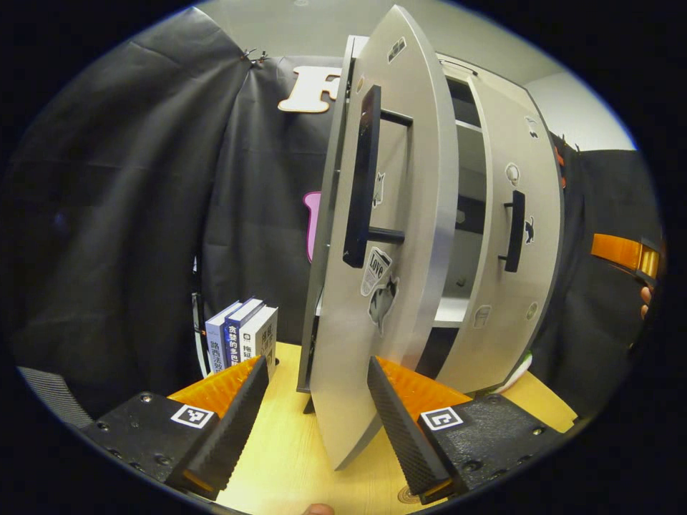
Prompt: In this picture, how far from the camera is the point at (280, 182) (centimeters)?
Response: That's 69.8cm.

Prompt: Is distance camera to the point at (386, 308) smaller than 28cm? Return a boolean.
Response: true

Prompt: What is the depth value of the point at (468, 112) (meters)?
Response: About 0.463m.

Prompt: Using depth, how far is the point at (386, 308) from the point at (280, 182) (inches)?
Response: About 26.6in.

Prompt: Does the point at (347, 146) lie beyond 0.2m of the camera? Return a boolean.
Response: true

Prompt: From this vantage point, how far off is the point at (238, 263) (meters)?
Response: The depth is 0.706m.

